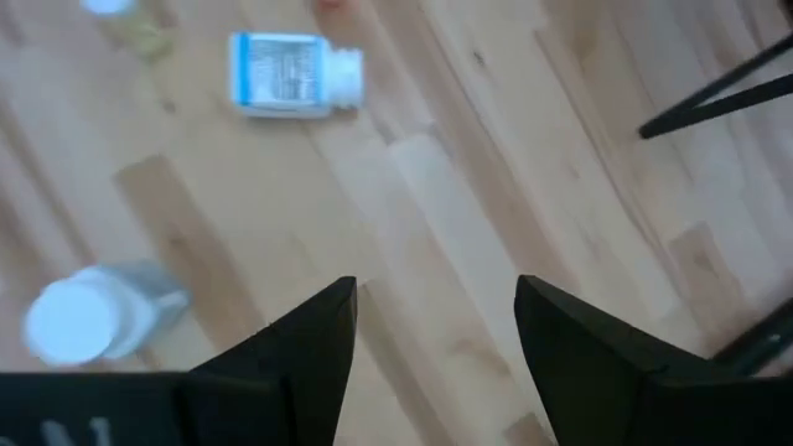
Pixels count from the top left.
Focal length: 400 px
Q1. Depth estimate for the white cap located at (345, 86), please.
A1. Approximately 0.268 m.

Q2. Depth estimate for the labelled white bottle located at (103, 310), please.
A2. Approximately 0.196 m.

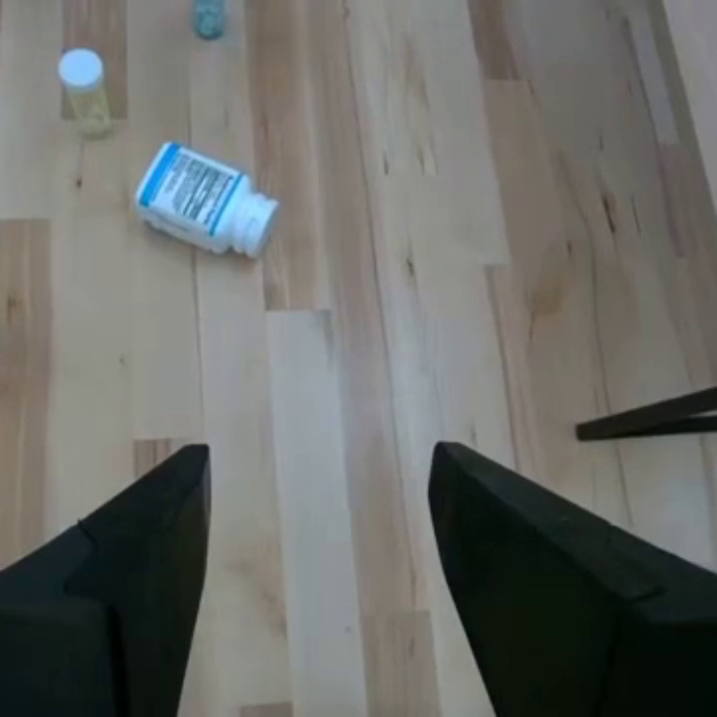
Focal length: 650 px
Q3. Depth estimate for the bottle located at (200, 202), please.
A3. Approximately 0.401 m.

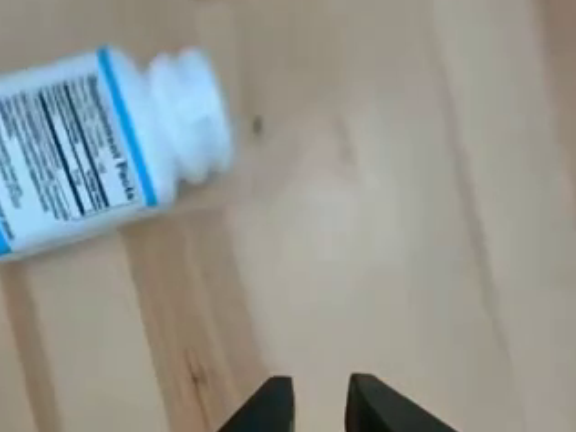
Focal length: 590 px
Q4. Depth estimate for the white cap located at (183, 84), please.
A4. Approximately 0.167 m.

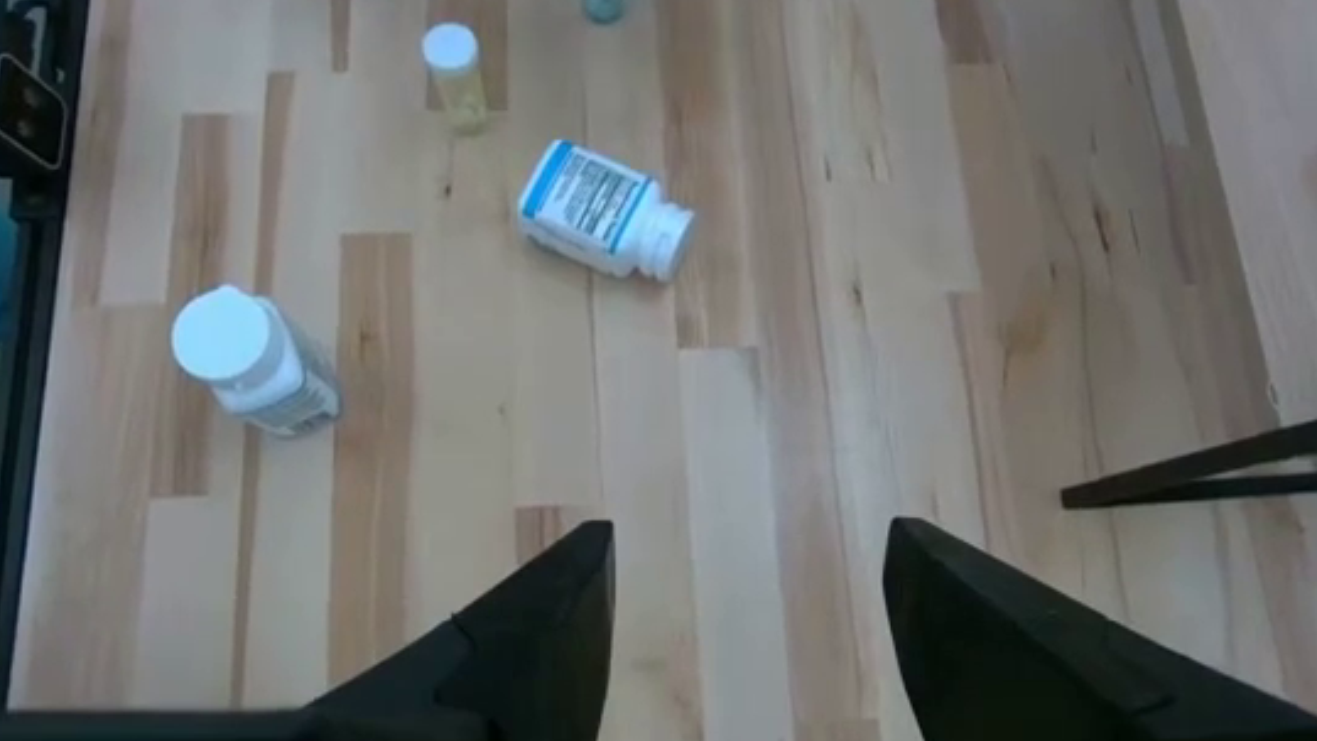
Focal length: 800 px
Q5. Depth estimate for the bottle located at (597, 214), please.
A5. Approximately 0.399 m.

